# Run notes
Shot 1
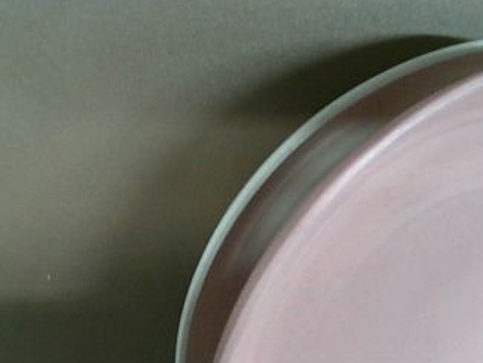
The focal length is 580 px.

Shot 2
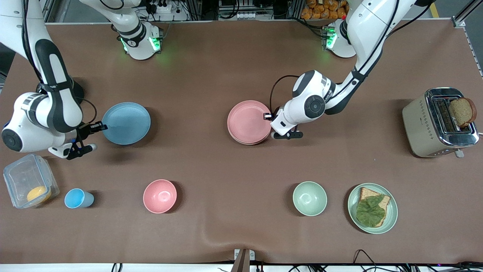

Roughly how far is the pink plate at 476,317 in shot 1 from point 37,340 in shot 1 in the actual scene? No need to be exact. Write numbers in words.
One hundred forty-seven millimetres.
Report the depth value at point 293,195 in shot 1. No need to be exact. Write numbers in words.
One hundred sixty-five millimetres.
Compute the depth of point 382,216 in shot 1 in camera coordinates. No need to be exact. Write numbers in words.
One hundred sixty-seven millimetres.
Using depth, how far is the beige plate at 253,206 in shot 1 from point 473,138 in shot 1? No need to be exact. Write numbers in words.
Sixty-five millimetres.
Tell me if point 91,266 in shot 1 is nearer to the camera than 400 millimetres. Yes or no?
Yes.
